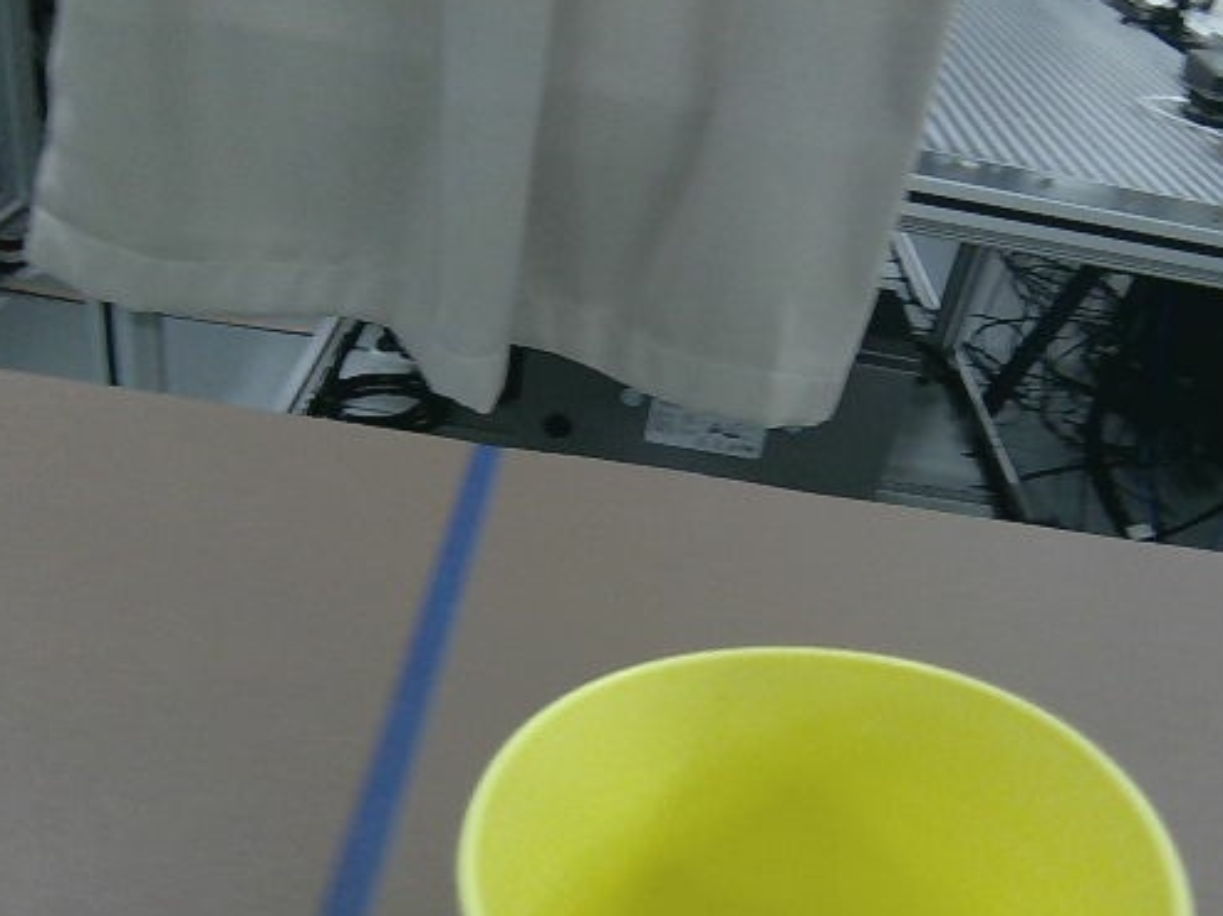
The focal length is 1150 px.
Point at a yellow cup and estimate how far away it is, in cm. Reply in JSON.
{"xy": [981, 862], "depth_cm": 14.6}
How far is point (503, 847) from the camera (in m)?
0.130
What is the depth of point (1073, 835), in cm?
13.4
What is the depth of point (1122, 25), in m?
1.761
